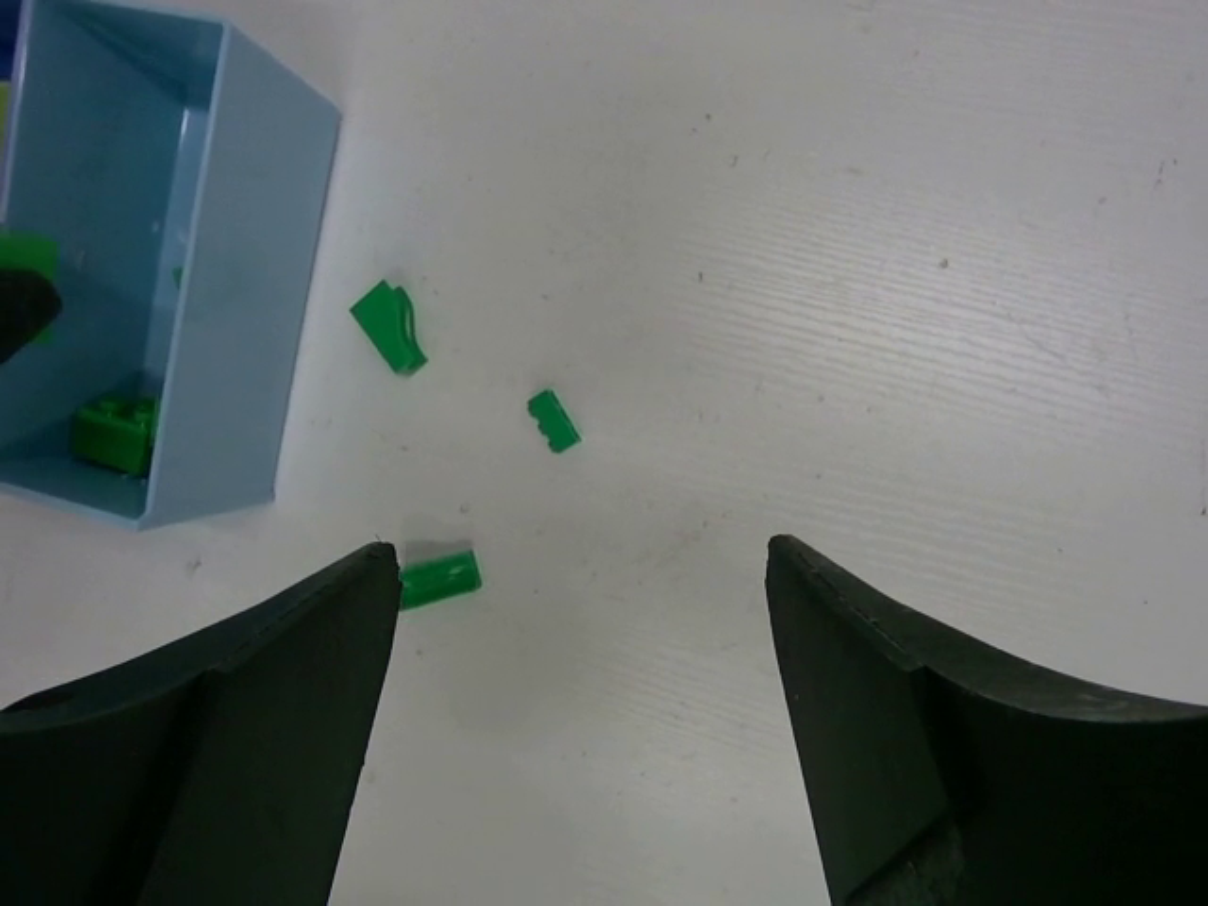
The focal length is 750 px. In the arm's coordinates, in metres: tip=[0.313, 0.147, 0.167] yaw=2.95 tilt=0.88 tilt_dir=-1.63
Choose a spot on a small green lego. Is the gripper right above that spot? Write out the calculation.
Small green lego: at (548, 410)
Where the gripper would land: (656, 507)
Error right in the picture ≈ -0.040 m
Error up in the picture ≈ 0.038 m
Picture right, in the arm's axes = (cos(yaw), sin(yaw)) = (cos(2.95), sin(2.95)) = (-0.982, 0.190)
Picture up, in the arm's axes = (-sin(yaw), cos(yaw)) = (-0.190, -0.982)
Move = error right · picture right + error up · picture up = -0.040 · (-0.982, 0.190) + 0.038 · (-0.190, -0.982) = (0.032, -0.045) m
New position = tip + move = (0.313, 0.147) + (0.032, -0.045) = (0.345, 0.102) m
Length of the move = √(0.032² + (-0.045)²) = 0.055 m
Lined up (within 0.02 m)? 0.055 ≥ 0.02, so no
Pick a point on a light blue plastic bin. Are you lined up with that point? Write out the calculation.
Light blue plastic bin: at (170, 150)
Where the gripper would land: (656, 507)
Error right in the picture ≈ -0.195 m
Error up in the picture ≈ 0.148 m
Picture right, in the arm's axes = (cos(yaw), sin(yaw)) = (cos(2.95), sin(2.95)) = (-0.982, 0.190)
Picture up, in the arm's axes = (-sin(yaw), cos(yaw)) = (-0.190, -0.982)
Move = error right · picture right + error up · picture up = -0.195 · (-0.982, 0.190) + 0.148 · (-0.190, -0.982) = (0.163, -0.182) m
New position = tip + move = (0.313, 0.147) + (0.163, -0.182) = (0.476, -0.035) m
Length of the move = √(0.163² + (-0.182)²) = 0.244 m
Lined up (within 0.02 m)? 0.244 ≥ 0.02, so no
